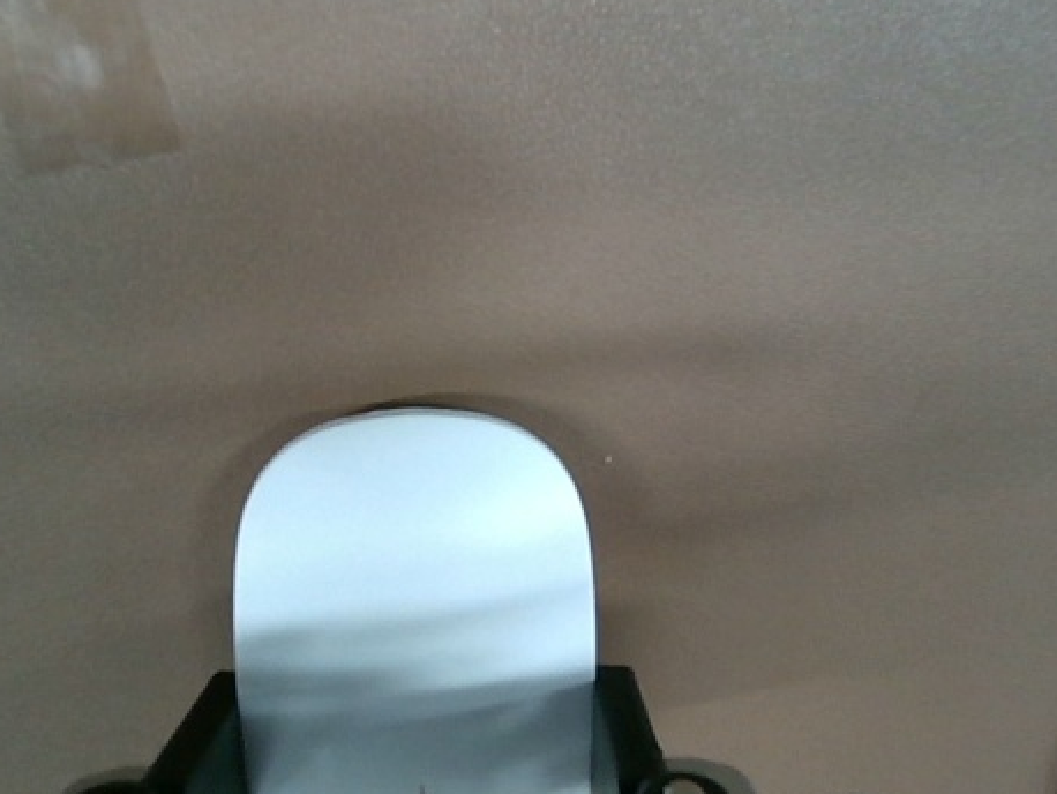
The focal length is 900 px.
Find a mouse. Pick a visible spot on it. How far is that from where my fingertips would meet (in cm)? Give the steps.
Where the fingertips would meet: pixel (424, 710), depth ≈ 16.4 cm
Mouse: pixel (414, 575), depth ≈ 14.3 cm
Forward = object depth - fingertip depth = 14.3 - 16.4 = -2.1 cm
Right of the fingertips ≈ 0.0 cm
Down from the fingertips ≈ -3.0 cm
Straight-line distance = sqrt(forward^2 + right^2 + down^2) = sqrt((-2.1)^2 + 0.0^2 + (-3.0)^2) = 3.7 cm
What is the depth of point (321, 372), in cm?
14.6
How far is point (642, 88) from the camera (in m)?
0.138
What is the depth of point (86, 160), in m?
0.133
